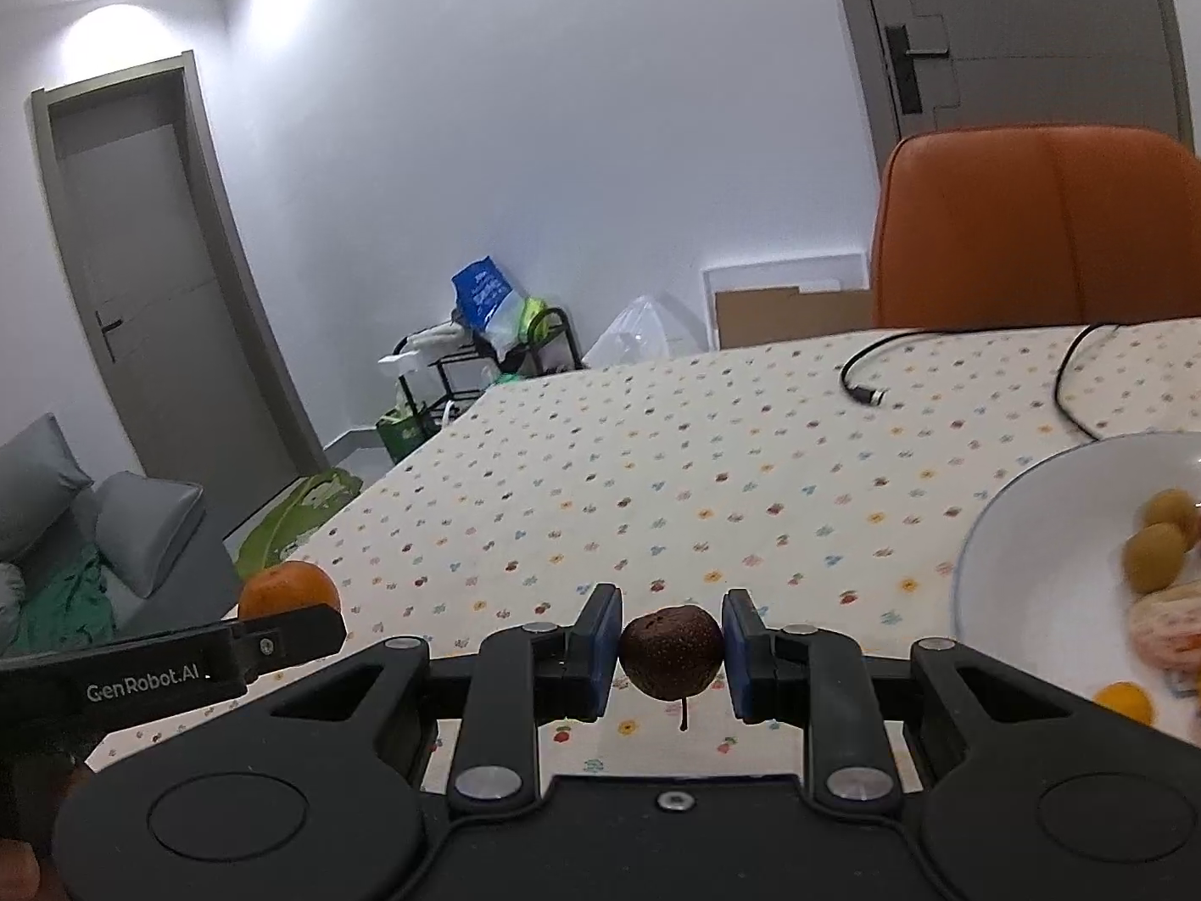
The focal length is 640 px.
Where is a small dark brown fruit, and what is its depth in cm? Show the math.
Location: (668, 649)
Edges: (658, 610), (687, 697)
Apparent size = √((687 - 658)² + (697 - 610)²) = 92 px
Actual size ≈ 1.8 cm
Distance from the camera = focal length × actual size / apparent size = 640 × 1.8 / 92 = 12.5 cm
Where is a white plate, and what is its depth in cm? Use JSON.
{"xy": [1041, 595], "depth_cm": 20.1}
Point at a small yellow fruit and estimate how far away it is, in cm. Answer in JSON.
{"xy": [1125, 698], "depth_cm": 14.3}
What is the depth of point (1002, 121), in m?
1.258
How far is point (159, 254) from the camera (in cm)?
183.7
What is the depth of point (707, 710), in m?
0.218
